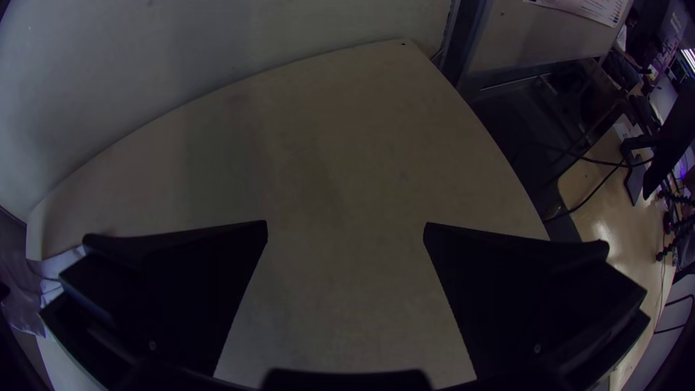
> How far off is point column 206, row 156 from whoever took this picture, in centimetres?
29.5 centimetres
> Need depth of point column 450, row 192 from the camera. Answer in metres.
0.262 metres
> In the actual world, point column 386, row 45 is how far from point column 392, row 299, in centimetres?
38.2 centimetres
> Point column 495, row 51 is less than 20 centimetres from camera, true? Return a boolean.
false
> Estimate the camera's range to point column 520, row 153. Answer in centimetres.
127.3 centimetres
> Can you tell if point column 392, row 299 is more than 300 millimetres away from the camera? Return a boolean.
false
